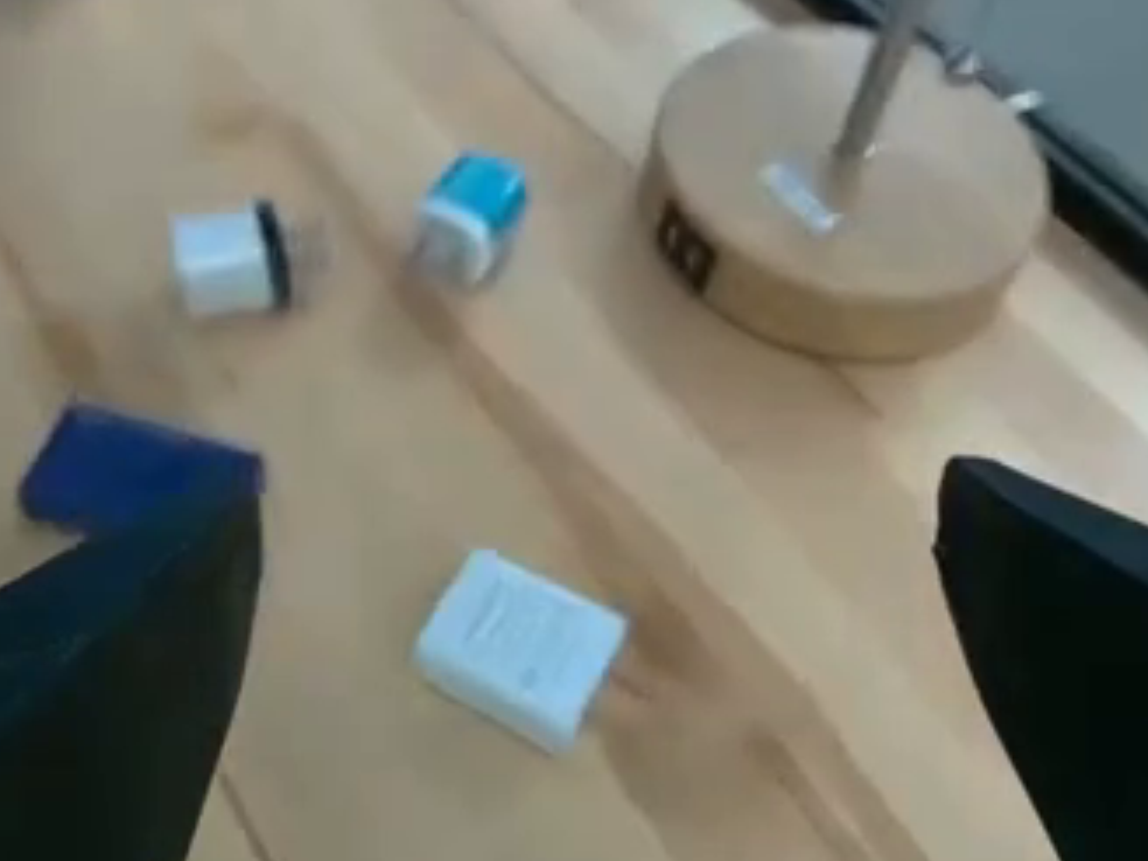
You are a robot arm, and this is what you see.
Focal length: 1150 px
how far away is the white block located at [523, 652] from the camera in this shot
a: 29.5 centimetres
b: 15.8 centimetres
a: 29.5 centimetres
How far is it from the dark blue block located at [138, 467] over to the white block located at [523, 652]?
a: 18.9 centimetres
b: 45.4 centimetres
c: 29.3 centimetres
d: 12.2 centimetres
d: 12.2 centimetres
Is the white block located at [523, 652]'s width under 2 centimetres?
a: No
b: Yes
a: No
